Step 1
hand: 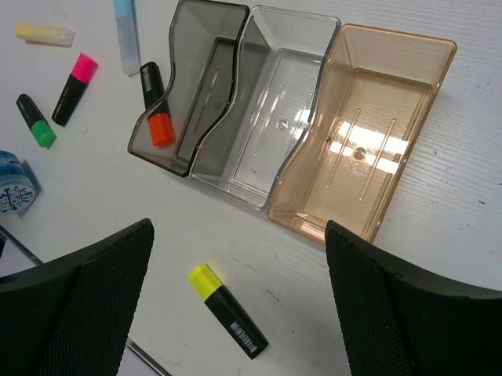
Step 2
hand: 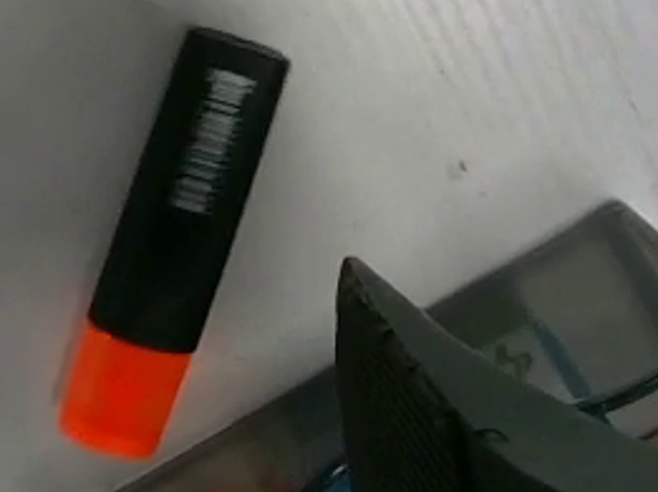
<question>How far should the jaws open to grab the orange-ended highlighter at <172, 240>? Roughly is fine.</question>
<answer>Probably around 26 millimetres.</answer>
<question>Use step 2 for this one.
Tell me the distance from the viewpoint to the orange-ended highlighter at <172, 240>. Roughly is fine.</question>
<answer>220 millimetres.</answer>
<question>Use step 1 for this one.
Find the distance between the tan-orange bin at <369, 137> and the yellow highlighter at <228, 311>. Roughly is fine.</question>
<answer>roughly 216 millimetres</answer>
